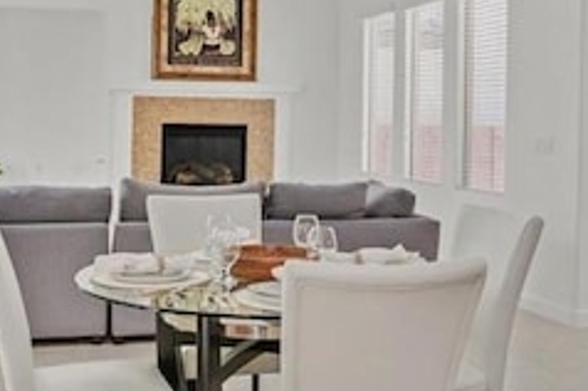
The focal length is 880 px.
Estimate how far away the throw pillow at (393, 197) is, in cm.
515.6
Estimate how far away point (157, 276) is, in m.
2.727
